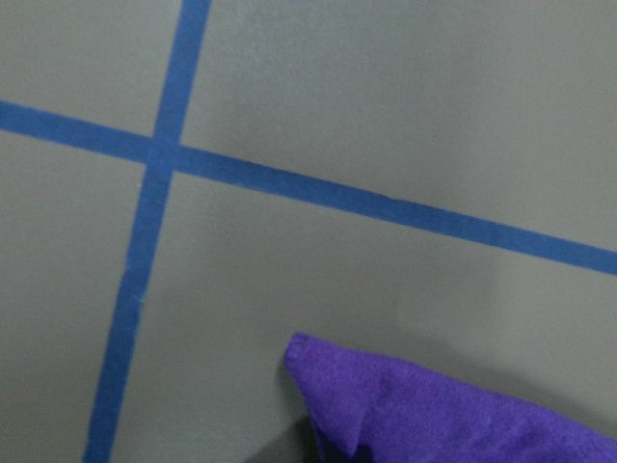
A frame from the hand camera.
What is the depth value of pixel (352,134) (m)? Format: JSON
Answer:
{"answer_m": 0.177}
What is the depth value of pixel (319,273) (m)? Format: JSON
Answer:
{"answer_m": 0.177}
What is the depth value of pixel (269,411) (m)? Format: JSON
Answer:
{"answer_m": 0.175}
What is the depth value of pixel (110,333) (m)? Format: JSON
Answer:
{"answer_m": 0.165}
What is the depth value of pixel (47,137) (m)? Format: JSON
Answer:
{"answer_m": 0.160}
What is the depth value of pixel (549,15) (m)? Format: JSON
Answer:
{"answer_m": 0.188}
